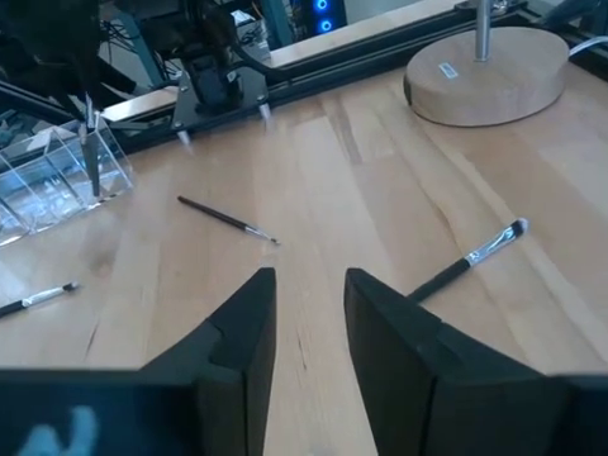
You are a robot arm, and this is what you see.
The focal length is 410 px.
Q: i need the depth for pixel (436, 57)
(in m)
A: I'd say 0.434 metres.
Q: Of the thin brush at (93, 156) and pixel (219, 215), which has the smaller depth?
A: Pixel (219, 215) sits closer.
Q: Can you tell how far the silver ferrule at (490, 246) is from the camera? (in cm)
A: Looks like 28.8 centimetres.
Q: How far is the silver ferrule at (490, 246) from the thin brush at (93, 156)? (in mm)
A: Around 407 millimetres, point to point.
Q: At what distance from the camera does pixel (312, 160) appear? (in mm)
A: Its depth is about 417 millimetres.
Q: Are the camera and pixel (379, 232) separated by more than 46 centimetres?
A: no
